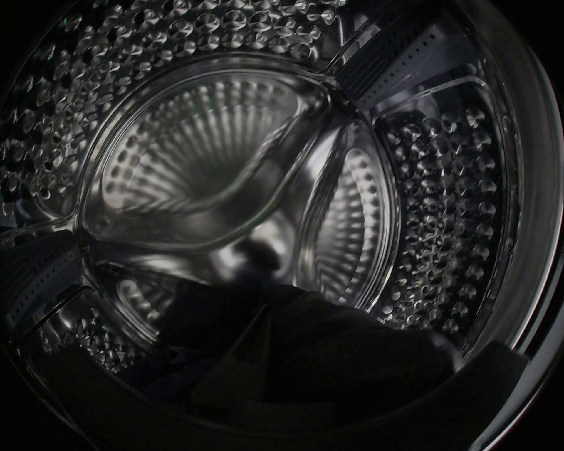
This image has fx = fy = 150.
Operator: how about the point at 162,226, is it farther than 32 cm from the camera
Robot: No
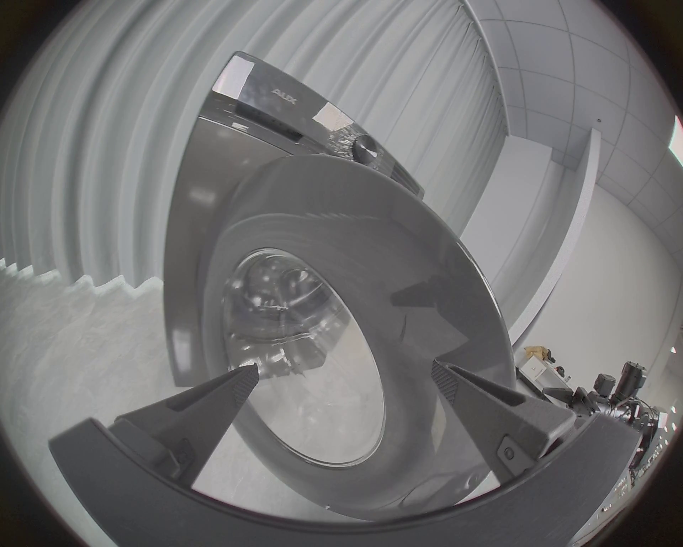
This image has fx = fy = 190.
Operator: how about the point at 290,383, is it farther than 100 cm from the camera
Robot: No
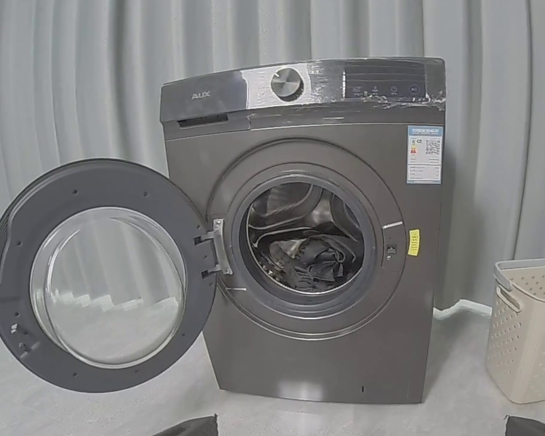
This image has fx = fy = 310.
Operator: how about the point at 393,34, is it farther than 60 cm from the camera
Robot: Yes
